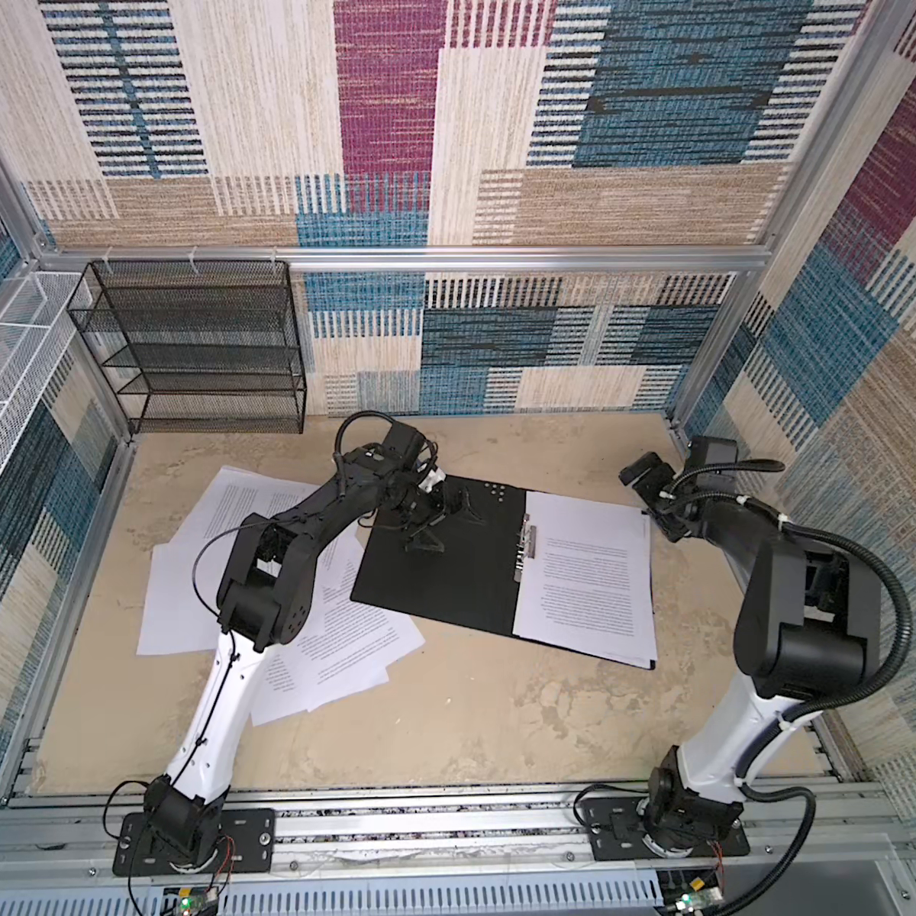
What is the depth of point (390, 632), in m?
0.94
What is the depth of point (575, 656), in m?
0.90
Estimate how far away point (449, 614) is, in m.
0.95
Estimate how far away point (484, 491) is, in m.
1.12
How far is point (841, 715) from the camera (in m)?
0.85
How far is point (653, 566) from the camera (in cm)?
100.1
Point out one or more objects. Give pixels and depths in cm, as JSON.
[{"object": "white wire mesh tray", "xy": [44, 314], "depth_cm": 91.6}, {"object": "black wire mesh file rack", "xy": [185, 344], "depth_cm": 112.1}]
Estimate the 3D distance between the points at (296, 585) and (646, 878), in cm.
58.2
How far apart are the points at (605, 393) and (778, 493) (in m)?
0.39
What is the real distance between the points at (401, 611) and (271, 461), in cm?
41.5
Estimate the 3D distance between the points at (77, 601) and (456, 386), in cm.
82.8
